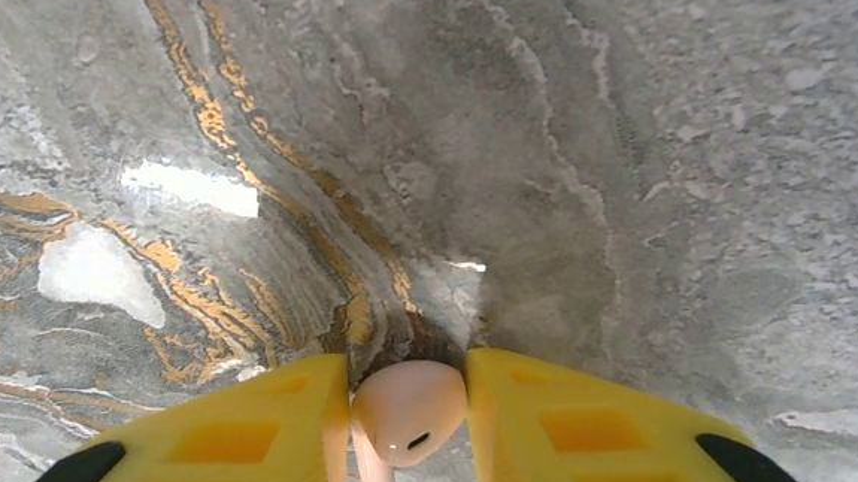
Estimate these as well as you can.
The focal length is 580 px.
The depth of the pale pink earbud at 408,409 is 8.4 cm.
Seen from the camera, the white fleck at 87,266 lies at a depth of 9.2 cm.
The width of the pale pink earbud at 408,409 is 1.4 cm.
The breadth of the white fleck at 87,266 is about 1.7 cm.
